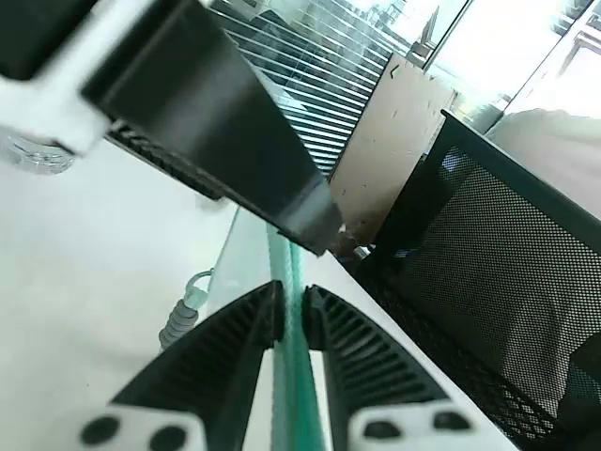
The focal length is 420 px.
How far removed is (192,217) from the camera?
49.6cm

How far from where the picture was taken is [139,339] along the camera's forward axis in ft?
1.08

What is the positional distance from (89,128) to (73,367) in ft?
0.91

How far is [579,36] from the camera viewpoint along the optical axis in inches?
66.22

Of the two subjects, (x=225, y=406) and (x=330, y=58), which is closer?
(x=225, y=406)

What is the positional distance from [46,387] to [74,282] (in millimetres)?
95

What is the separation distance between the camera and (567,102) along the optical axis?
5.936 ft

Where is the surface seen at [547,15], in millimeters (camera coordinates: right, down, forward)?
(880, -778, 1566)

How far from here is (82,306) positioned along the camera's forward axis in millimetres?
326

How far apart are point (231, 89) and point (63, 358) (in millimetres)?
285

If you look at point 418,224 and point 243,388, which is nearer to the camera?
point 243,388

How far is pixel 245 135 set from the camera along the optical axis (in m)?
0.08

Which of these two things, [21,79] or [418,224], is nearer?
[21,79]

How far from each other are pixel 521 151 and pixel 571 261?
0.31 meters

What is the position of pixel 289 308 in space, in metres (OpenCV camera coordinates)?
(-0.006, 0.026, 0.133)

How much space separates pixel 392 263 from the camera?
0.82m

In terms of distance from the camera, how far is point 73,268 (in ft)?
1.15

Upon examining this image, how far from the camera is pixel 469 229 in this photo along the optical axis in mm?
677

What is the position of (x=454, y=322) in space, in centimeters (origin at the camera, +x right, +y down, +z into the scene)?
(24.5, 16.4, 71.8)

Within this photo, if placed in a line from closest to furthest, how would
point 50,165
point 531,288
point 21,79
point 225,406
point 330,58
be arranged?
point 21,79
point 225,406
point 50,165
point 531,288
point 330,58

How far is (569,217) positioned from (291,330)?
0.55 meters

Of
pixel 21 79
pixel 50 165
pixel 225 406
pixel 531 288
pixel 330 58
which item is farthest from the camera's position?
pixel 330 58

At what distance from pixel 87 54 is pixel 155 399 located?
0.06 metres
